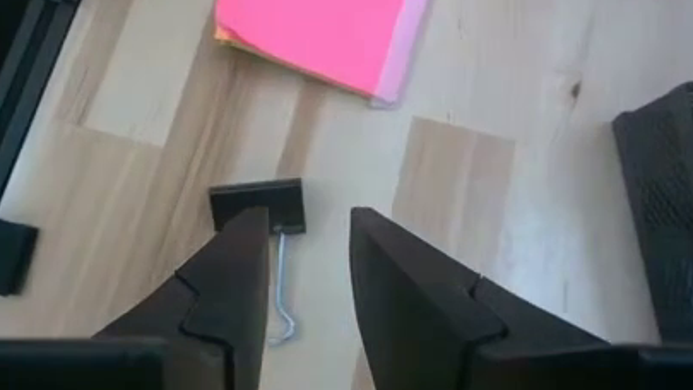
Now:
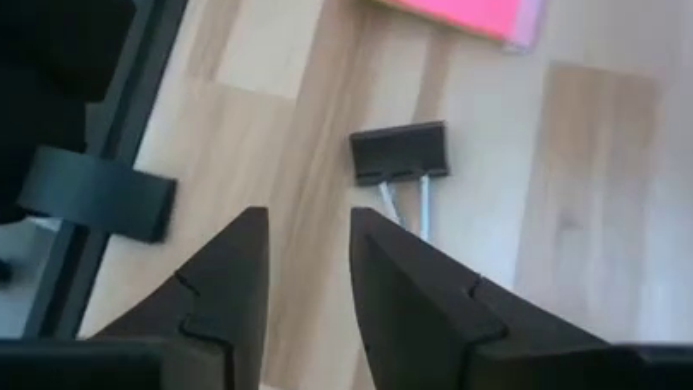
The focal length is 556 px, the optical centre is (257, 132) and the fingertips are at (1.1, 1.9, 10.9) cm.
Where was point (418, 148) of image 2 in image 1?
[278, 204]
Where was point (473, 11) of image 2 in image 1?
[339, 67]
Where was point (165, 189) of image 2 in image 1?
[24, 239]
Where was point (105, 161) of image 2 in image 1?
out of view
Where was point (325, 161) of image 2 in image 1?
[187, 214]
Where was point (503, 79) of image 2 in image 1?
[369, 134]
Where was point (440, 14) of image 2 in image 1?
[308, 69]
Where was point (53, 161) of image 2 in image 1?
out of view
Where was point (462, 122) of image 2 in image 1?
[324, 178]
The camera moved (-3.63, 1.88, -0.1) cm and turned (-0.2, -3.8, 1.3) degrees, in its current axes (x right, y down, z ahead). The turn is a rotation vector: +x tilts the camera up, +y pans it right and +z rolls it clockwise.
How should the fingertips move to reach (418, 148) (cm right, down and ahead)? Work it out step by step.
In image 1: (278, 204)
Lens distortion: small
Without the rotation = (278, 204) rotated by (0.2, 3.8, -1.3) degrees = (317, 201)
Shift in x = 317 − 418 = -101 px
Pixels from centre = 317 − 257 = 60 px
Depth = (focal length × move right − pixels from centre × move ahead) / shift = (556 × (-3.63) − 60 × (-0.1)) / (-101) = (-2018.28 − (-6)) / (-101) = -2012.28 / (-101) = 19.9 cm
Right of the camera = (x − centre x) × depth / focal length = (418 − 257) × 19.9 / 556 = 5.8 cm
Down from the camera = (y − centre y) × depth / focal length = (148 − 132) × 19.9 / 556 = 0.6 cm
From the fingertips = (right, down, depth) − fingertips = (5.8, 0.6, 19.9) − (1.1, 1.9, 10.9) = (4.7, -1.3, 9.0) cm
If I closed now, would that point be between the fingertips? no
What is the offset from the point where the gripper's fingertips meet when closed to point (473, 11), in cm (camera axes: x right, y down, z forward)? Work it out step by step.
In image 1: (339, 67)
Lens distortion: small
Without the rotation = (339, 67) rotated by (0.2, 3.8, -1.3) degrees = (376, 62)
Shift in x = 376 − 473 = -97 px
Pixels from centre = 376 − 257 = 119 px
Depth = (focal length × move right − pixels from centre × move ahead) / shift = (556 × (-3.63) − 119 × (-0.1)) / (-97) = (-2018.28 − (-11.9)) / (-97) = -2006.38 / (-97) = 20.7 cm
Right of the camera = (x − centre x) × depth / focal length = (473 − 257) × 20.7 / 556 = 8.0 cm
Down from the camera = (y − centre y) × depth / focal length = (11 − 132) × 20.7 / 556 = -4.5 cm
From the fingertips = (right, down, depth) − fingertips = (8.0, -4.5, 20.7) − (1.1, 1.9, 10.9) = (6.9, -6.4, 9.8) cm
If I closed now, would that point be between the fingertips? no
